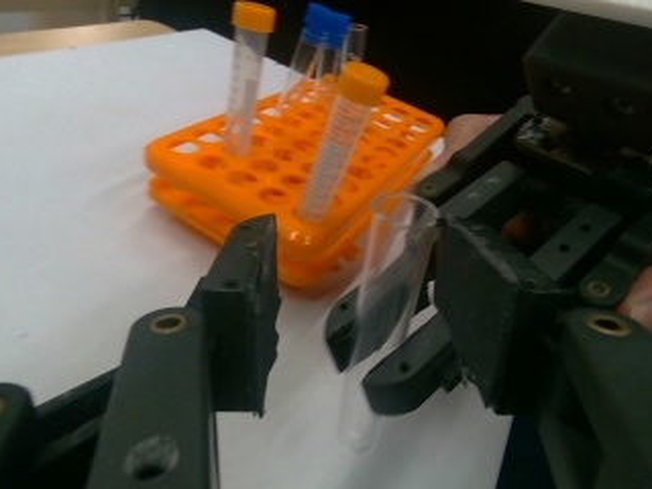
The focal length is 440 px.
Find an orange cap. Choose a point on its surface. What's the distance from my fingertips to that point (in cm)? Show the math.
Where the fingertips would meet: at (352, 252), depth ~ 11.2 cm
Orange cap: at (363, 82), depth ~ 18.5 cm
Ahead = object depth - fingertip depth = 18.5 - 11.2 = 7.3 cm
Right of the fingertips ~ 1.1 cm
Down from the fingertips ~ -7.0 cm
Total distance = sqrt(ahead**2 + right**2 + down**2) = sqrt(7.3**2 + 1.1**2 + (-7.0)**2) = 10.2 cm
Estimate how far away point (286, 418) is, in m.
0.201
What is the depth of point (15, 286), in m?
0.220
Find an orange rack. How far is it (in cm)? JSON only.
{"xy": [219, 188], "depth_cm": 24.1}
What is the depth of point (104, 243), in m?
0.257
